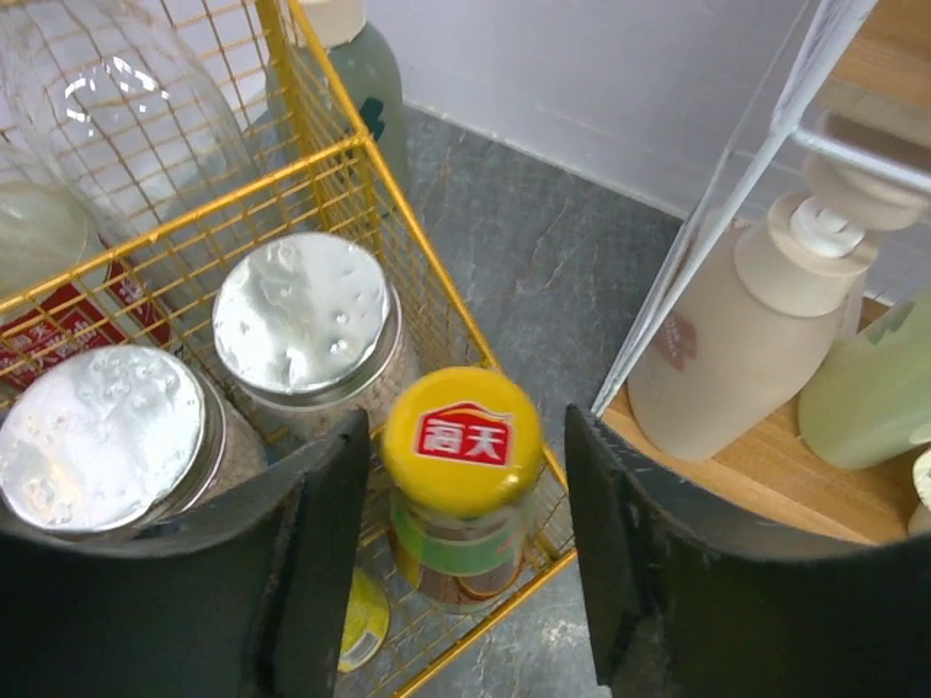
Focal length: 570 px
> If the jar @ x=463, y=435 and the bottle @ x=864, y=406 swapped places, which one would move rightward in the picture, the jar @ x=463, y=435 or the bottle @ x=864, y=406?
the jar
> Using only one horizontal arrow key, which one, right or left, walks a crosshair from the bottle @ x=864, y=406 onto the jar @ x=463, y=435?
left
> If the bottle @ x=864, y=406 and the jar @ x=463, y=435 were towed in a line straight toward the camera, would the jar @ x=463, y=435 be in front?
yes
